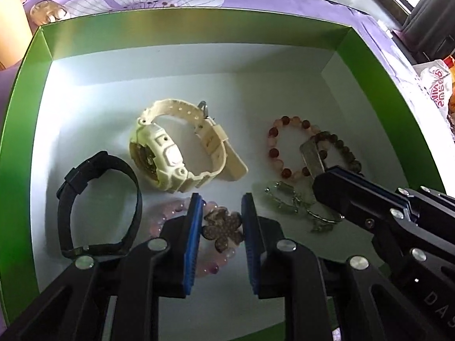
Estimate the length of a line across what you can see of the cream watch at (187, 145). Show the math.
Physical span ≈ 6.1 cm
Edge pixels: (145, 173), (220, 125)
Span in the image = √((220 - 145)² + (173 - 125)²) = 89 px
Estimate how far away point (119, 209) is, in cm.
14.5
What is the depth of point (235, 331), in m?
0.120
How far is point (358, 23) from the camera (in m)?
0.379
